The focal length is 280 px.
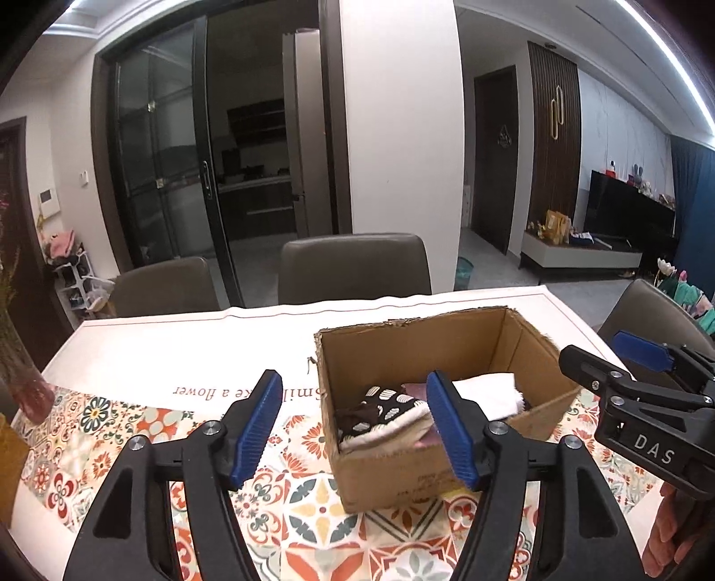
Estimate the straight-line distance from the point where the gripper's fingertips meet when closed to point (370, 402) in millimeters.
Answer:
178

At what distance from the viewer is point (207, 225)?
4.581ft

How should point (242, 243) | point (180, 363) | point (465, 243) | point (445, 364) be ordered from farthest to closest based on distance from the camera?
point (242, 243) → point (465, 243) → point (180, 363) → point (445, 364)

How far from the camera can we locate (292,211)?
3.107 m

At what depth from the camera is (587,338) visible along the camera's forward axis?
1.420ft

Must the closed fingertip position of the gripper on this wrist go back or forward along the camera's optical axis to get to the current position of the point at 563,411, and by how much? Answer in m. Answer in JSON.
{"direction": "forward", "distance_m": 0.055}

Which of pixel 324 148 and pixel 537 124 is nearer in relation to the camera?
pixel 324 148

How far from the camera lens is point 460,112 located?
1045mm

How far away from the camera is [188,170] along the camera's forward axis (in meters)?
1.190

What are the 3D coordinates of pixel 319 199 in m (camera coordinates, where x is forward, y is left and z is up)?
(1.422, 0.190, 0.575)

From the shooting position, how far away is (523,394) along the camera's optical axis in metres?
0.272

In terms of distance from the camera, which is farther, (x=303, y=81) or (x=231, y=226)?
(x=231, y=226)

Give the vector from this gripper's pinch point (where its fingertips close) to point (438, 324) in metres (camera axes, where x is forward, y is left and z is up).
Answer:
(0.162, -0.093, 0.012)

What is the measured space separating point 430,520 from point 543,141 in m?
2.753

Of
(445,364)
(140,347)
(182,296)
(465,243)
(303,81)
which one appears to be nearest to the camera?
(445,364)

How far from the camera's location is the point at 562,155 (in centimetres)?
173.2

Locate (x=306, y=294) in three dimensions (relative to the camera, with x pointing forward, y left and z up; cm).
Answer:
(65.9, 11.5, 2.4)

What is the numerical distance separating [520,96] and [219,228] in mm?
2808

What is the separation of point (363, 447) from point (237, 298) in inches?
61.94

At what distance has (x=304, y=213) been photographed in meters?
1.547

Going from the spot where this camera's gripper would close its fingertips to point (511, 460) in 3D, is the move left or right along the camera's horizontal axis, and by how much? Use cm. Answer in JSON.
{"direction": "right", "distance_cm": 4.5}

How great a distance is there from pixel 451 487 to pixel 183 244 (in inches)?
69.18

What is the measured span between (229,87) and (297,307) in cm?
345.0

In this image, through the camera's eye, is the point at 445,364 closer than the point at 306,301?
Yes

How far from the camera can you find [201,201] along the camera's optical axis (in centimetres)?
130.8

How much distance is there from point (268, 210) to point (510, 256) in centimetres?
281.1

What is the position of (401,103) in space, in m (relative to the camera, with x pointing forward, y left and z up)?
(1.025, -0.219, 0.943)
